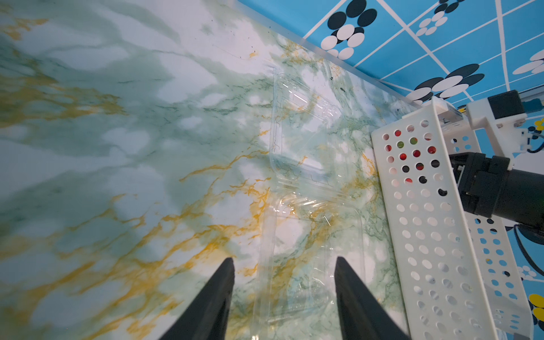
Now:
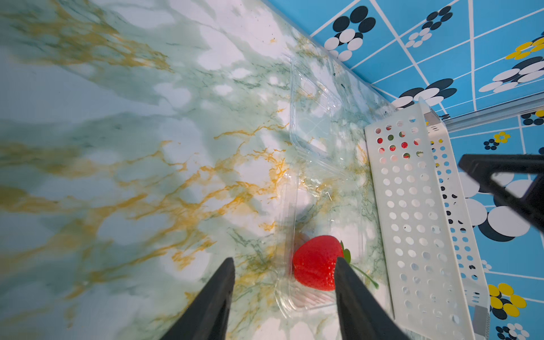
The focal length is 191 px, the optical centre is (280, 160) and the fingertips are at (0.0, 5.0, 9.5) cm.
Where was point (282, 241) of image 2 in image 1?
[267, 285]
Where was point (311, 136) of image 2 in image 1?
[302, 156]
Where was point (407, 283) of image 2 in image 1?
[425, 312]
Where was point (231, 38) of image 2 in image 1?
[199, 61]
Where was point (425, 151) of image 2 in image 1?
[441, 160]
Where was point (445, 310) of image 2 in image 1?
out of view
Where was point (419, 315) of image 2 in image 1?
out of view
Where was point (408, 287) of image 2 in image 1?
[427, 316]
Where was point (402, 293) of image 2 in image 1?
[421, 323]
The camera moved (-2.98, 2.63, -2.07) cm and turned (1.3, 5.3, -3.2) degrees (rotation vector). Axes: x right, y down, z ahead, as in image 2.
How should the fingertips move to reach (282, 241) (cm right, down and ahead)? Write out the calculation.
Same point in image 1: (267, 285)
Lens distortion: small
Without the rotation = (267, 285) rotated by (-1.3, -5.3, 3.2) degrees = (241, 291)
Shift in y = 291 - 241 = 50 px
Pixels from centre = 291 - 160 = 131 px
Depth = (focal length * move down - pixels from centre * move ahead) / shift = (191 * 2.63 - 131 * (-2.07)) / 50 = (502.33 - (-271.17)) / 50 = 773.5 / 50 = 15.5 cm
Right of the camera ~ 0.1 cm
Down from the camera ~ 6.2 cm
From the fingertips = (right, down, depth) - fingertips = (0.1, 6.2, 15.5) - (0.0, 5.0, 9.5) = (0.1, 1.2, 6.0) cm
Is that point where the fingertips would close? no
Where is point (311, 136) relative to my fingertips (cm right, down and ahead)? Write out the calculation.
Same point in image 1: (302, 156)
Lens distortion: small
Without the rotation = (302, 156) rotated by (-1.3, -5.3, 3.2) degrees = (284, 161)
Shift in x = 284 - 311 = -27 px
Pixels from centre = 284 - 280 = 4 px
Depth = (focal length * move right - pixels from centre * move ahead) / shift = (191 * (-2.98) - 4 * (-2.07)) / (-27) = (-569.18 - (-8.28)) / (-27) = -560.9 / (-27) = 20.8 cm
Right of the camera ~ 3.3 cm
Down from the camera ~ -2.4 cm
From the fingertips = (right, down, depth) - fingertips = (3.3, -2.4, 20.8) - (0.0, 5.0, 9.5) = (3.3, -7.4, 11.3) cm
Is that point where the fingertips would close? no
